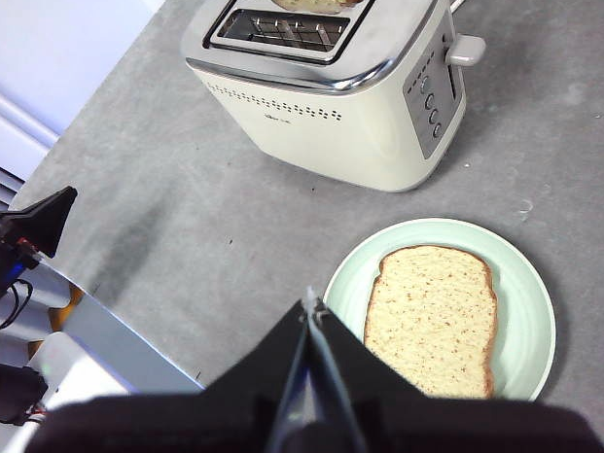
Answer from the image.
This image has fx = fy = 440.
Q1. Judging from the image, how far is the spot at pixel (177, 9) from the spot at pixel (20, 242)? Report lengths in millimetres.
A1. ~590 mm

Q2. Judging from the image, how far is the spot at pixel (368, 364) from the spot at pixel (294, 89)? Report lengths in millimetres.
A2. ~315 mm

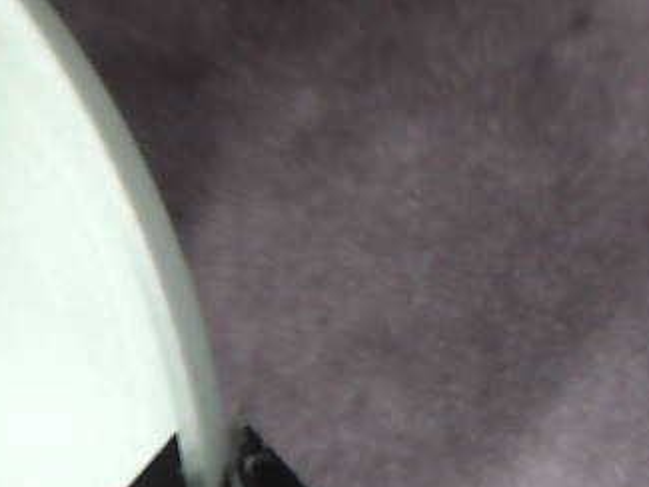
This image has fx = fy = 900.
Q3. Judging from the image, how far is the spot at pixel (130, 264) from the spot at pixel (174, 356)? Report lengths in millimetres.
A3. ~12 mm

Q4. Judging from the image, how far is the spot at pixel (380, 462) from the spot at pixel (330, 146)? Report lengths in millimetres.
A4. ~73 mm

